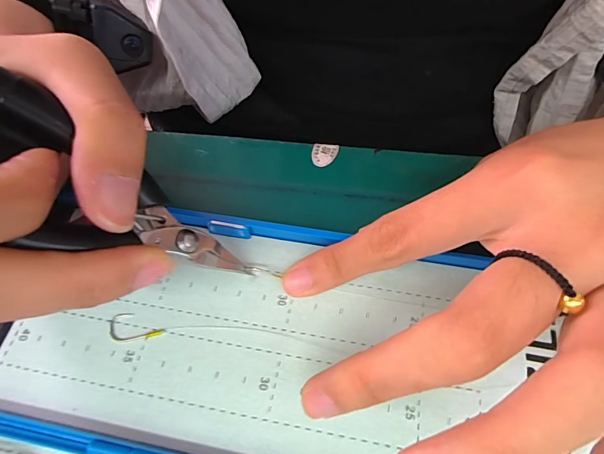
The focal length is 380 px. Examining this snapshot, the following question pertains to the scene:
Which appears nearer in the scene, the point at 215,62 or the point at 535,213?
the point at 535,213

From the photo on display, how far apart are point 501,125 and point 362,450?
24.2cm

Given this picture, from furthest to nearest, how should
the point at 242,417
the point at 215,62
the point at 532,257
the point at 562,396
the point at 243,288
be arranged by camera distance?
the point at 215,62, the point at 243,288, the point at 242,417, the point at 532,257, the point at 562,396

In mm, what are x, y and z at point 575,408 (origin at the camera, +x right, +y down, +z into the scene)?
(55, 36, 76)

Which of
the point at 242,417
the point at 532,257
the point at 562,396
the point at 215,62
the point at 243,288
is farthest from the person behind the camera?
the point at 215,62

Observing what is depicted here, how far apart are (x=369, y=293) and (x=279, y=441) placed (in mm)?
60

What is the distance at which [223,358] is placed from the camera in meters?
0.139

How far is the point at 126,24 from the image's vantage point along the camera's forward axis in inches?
7.97

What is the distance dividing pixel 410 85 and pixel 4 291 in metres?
0.249

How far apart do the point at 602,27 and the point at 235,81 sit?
0.646 feet

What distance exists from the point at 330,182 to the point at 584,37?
136mm

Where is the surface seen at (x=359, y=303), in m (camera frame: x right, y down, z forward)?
(0.022, 0.029, 0.146)

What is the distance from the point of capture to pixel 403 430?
5.02 inches

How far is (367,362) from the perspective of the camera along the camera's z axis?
0.104 meters

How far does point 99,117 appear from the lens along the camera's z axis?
0.101 meters

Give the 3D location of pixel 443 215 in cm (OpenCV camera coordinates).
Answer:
(4.5, -0.4, 12.2)

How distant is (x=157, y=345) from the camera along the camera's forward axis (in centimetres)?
14.2

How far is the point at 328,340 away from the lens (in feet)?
0.462

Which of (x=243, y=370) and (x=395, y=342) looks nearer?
(x=395, y=342)

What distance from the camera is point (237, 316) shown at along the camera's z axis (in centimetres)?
14.6

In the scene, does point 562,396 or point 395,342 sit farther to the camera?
point 395,342

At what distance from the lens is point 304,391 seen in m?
0.115

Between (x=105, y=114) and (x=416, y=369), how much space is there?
10.5 centimetres
